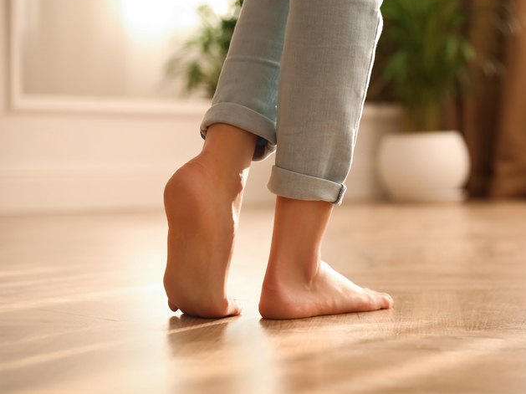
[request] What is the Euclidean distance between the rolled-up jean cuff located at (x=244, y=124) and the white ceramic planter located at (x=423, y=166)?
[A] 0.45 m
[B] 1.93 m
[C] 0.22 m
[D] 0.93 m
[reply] B
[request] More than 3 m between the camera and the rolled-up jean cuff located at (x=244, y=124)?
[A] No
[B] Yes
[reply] A
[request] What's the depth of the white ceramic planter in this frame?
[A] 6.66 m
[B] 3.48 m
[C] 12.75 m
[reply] B
